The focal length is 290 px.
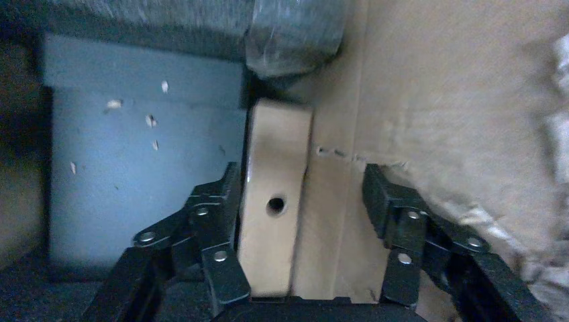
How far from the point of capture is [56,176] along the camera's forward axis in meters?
0.253

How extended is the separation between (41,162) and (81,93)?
0.070 metres

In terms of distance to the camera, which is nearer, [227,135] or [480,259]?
[480,259]

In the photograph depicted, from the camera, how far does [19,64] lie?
0.224 meters

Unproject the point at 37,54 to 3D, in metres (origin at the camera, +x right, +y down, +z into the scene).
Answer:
(-0.195, -0.086, 0.227)

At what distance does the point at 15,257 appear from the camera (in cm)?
24.8

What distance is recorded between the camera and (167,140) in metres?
0.266

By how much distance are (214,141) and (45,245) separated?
0.183 meters

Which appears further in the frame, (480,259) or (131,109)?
(131,109)

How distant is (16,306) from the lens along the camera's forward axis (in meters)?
0.222

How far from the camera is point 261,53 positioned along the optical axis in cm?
21.0

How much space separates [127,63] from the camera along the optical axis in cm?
24.1

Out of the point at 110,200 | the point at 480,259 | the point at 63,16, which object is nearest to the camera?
the point at 480,259

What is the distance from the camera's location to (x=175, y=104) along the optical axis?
0.262m

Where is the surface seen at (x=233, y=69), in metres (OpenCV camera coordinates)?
(-0.047, -0.085, 0.260)

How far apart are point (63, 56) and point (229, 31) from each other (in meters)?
0.143

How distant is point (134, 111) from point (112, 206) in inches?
3.54
